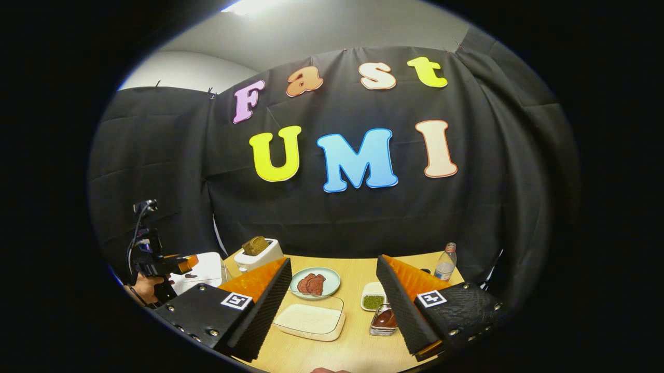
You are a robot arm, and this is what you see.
1. Is distance camera to the spot at pixel x=347, y=173 smaller than 10 inches?
Nope
2. Find the depth of the spot at pixel x=236, y=272.
The camera is 24.2 inches from the spot at pixel x=236, y=272.
3. Is the distance from the camera to the spot at pixel x=277, y=193 smaller than the distance from the camera to the spot at pixel x=405, y=141?
Nope
4. From the camera, how far is the spot at pixel x=216, y=174?
Depth: 34.1 inches.
